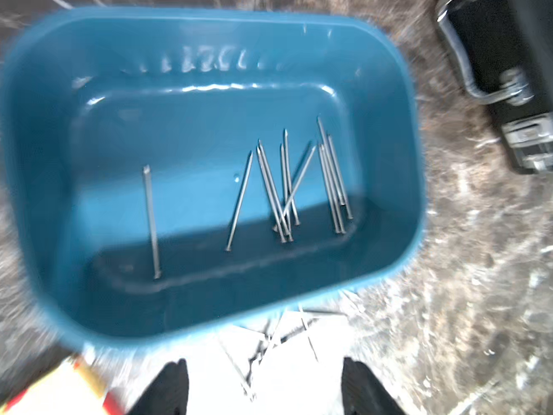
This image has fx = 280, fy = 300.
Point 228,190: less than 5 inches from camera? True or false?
False.

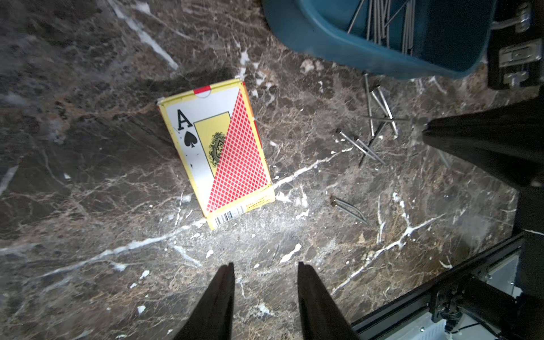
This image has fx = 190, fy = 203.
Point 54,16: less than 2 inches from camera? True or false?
False.

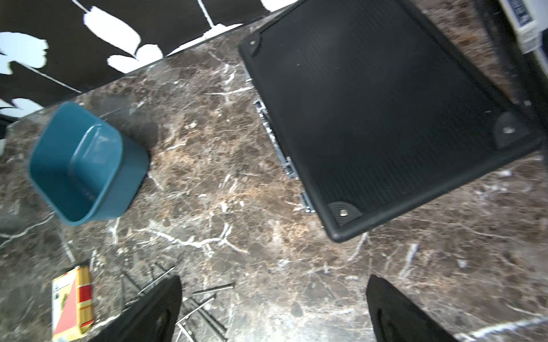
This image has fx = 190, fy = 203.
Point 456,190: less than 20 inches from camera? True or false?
True.

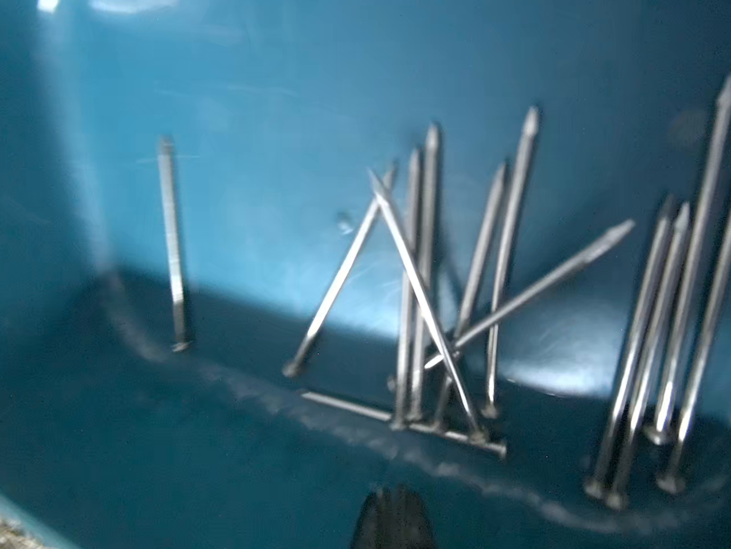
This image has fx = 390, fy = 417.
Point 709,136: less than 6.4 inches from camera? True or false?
True.

